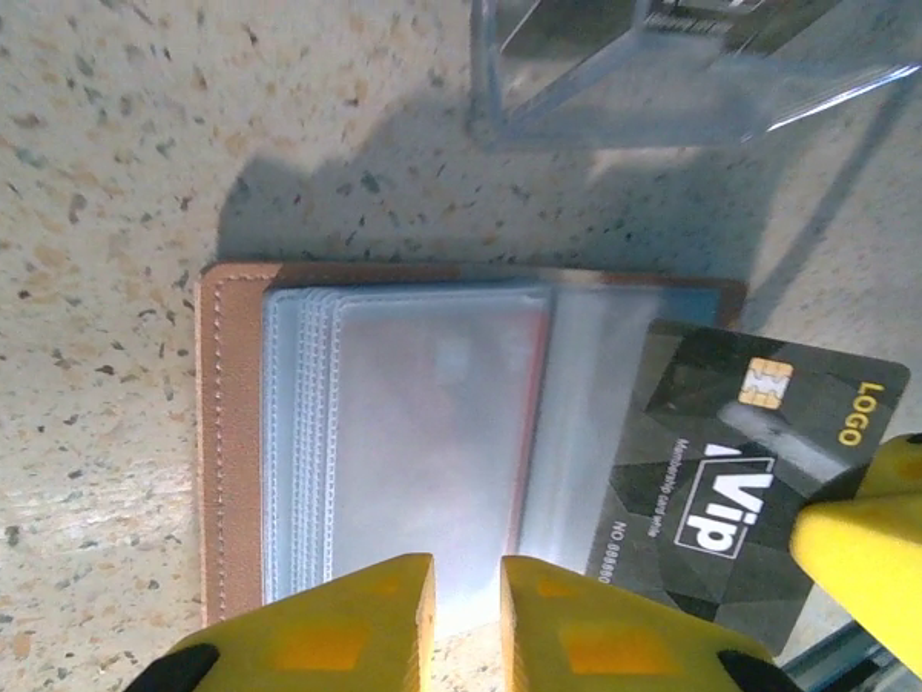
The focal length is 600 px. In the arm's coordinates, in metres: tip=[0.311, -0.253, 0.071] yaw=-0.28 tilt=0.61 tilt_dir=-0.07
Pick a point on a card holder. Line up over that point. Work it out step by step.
Card holder: pixel (229, 445)
Going straight down, the gripper lands at: (348, 467)
Error right in the picture: about -0.022 m
Error up in the picture: about 0.007 m
Picture right, in the arm's axes = (cos(yaw), sin(yaw)) = (cos(-0.28), sin(-0.28)) = (0.961, -0.276)
Picture up, in the arm's axes = (-sin(yaw), cos(yaw)) = (0.276, 0.961)
Move = error right * picture right + error up * picture up = -0.022 * (0.961, -0.276) + 0.007 * (0.276, 0.961) = (-0.019, 0.013) m
Goal = tip + move = (0.311, -0.253) + (-0.019, 0.013) = (0.292, -0.240) m
Length of the move = sqrt((-0.019)^2 + 0.013^2) = 0.023 m
Already lined up (within 0.02 m)? 0.023 >= 0.02, so no
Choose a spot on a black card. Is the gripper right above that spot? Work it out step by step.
Black card: pixel (735, 476)
Going straight down, the gripper lands at: (348, 467)
Error right in the picture: about 0.082 m
Error up in the picture: about -0.010 m
Picture right, in the arm's axes = (cos(yaw), sin(yaw)) = (cos(-0.28), sin(-0.28)) = (0.961, -0.276)
Picture up, in the arm's axes = (-sin(yaw), cos(yaw)) = (0.276, 0.961)
Move = error right * picture right + error up * picture up = 0.082 * (0.961, -0.276) + (-0.010) * (0.276, 0.961) = (0.076, -0.032) m
Goal = tip + move = (0.311, -0.253) + (0.076, -0.032) = (0.387, -0.285) m
Length of the move = sqrt(0.076^2 + (-0.032)^2) = 0.082 m
Lined up (within 0.02 m)? 0.082 >= 0.02, so no
